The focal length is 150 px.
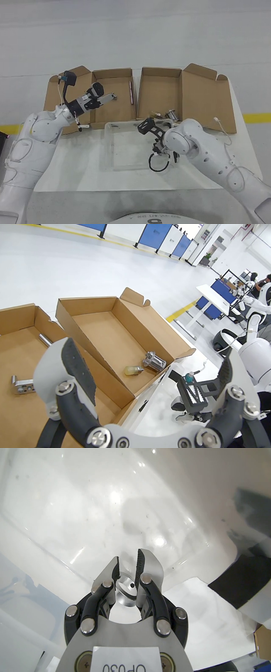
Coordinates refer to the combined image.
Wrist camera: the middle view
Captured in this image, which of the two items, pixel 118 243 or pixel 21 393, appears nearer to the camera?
pixel 21 393

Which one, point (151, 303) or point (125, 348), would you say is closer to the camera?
point (125, 348)

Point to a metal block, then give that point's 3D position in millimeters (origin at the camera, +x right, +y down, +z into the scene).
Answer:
(22,386), at (-201, 89, 270)

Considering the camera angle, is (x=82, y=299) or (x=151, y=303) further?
(x=151, y=303)

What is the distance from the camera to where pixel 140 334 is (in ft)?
1.73

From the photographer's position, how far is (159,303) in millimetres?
2549

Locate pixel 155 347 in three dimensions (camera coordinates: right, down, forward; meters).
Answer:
(0.070, 0.038, 0.496)

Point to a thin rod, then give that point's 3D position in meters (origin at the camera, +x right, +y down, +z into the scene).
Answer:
[45, 338], at (-0.213, 0.006, 0.367)

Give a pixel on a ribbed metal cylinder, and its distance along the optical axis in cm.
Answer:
(154, 362), 44.6 cm

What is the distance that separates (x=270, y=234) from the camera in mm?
5121

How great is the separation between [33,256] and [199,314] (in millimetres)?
2244

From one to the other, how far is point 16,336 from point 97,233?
3.84 m

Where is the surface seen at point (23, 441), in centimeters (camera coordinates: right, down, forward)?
(-17.7, 16.6, 22.9)

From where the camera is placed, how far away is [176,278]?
13.883 feet

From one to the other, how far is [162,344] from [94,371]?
0.29m

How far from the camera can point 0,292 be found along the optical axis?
121.7 centimetres

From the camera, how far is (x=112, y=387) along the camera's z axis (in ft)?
1.08

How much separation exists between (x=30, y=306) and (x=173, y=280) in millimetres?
4139

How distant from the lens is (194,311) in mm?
3191

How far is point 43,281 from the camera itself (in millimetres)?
1539
